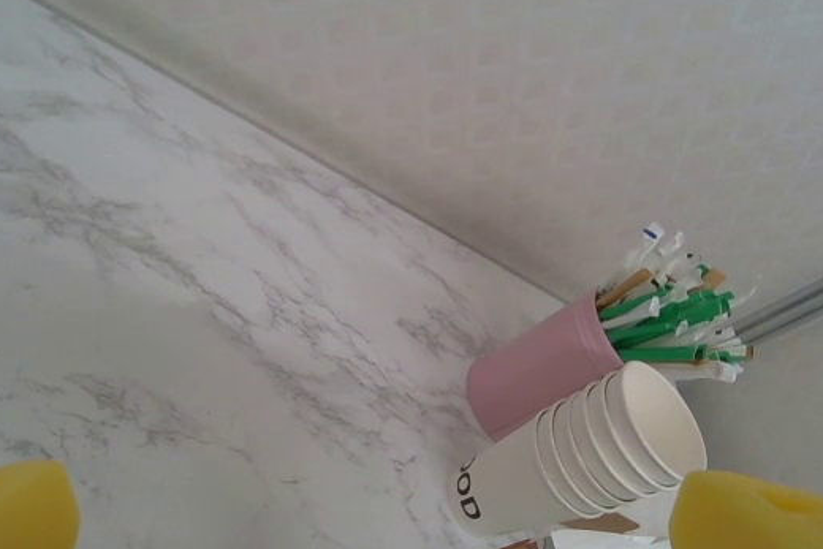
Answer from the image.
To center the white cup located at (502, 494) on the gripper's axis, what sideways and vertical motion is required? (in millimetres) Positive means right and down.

98, 288

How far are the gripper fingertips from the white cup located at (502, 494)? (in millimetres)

413

